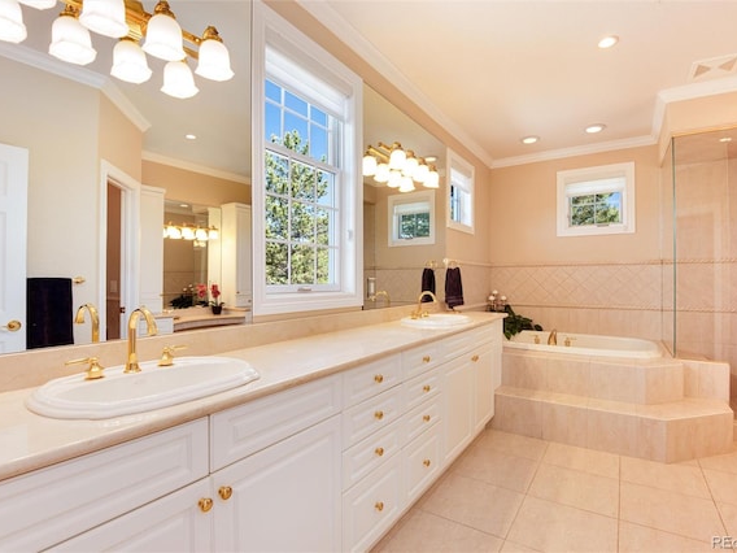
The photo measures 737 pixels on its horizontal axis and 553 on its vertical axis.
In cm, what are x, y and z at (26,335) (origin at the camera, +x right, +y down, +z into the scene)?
(-97, 17, 111)

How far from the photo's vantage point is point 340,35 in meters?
2.18

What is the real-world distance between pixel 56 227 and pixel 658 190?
15.5 feet

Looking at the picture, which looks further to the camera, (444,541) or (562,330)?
(562,330)

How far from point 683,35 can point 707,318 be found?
2420 mm

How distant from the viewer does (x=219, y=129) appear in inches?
63.6

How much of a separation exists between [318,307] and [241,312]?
0.49 m

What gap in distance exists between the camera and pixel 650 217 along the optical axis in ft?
12.4

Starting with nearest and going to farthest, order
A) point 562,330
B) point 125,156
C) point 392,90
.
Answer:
1. point 125,156
2. point 392,90
3. point 562,330

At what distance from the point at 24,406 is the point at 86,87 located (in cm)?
95

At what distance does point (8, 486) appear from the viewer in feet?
2.18

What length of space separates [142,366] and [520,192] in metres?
4.32

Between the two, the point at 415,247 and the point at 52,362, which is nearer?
the point at 52,362

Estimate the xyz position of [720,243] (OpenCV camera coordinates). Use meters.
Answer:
(3.19, -0.30, 3.31)

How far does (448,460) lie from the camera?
219 cm

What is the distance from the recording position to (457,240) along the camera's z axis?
3655mm

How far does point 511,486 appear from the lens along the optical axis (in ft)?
7.31

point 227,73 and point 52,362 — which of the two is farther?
point 227,73

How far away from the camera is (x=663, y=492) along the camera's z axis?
2128 millimetres

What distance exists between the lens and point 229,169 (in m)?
1.65

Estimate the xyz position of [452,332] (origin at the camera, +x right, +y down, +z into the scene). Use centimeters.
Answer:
(50, 33, 221)

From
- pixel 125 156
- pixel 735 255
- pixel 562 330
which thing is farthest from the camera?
pixel 562 330

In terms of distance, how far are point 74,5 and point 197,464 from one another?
1.36 m
